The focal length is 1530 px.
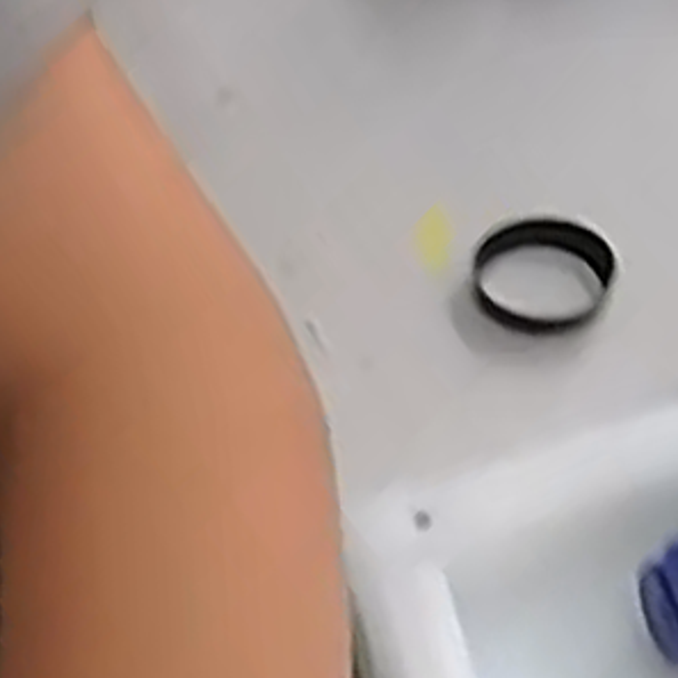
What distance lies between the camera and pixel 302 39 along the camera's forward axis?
0.646 m

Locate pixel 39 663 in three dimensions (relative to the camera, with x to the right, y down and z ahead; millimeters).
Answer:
(-48, 53, 254)

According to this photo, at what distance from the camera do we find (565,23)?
2.019 ft

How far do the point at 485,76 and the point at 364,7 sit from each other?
0.061 metres

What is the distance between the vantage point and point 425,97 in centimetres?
62.2

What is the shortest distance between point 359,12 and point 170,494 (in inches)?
15.80

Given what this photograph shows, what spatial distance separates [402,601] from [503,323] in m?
0.139

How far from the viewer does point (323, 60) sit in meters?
0.641

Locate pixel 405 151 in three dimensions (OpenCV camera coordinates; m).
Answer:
(0.027, -0.076, 0.621)

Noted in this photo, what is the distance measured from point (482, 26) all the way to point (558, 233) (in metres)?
0.164

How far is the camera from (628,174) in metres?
0.579

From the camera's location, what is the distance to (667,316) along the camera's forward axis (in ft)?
1.787

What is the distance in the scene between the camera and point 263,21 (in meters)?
0.657

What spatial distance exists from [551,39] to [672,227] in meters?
0.099

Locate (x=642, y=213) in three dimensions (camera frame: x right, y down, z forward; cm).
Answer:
(11.4, -4.7, 57.0)

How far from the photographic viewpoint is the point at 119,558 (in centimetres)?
25.7

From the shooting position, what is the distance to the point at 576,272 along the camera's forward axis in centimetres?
48.0
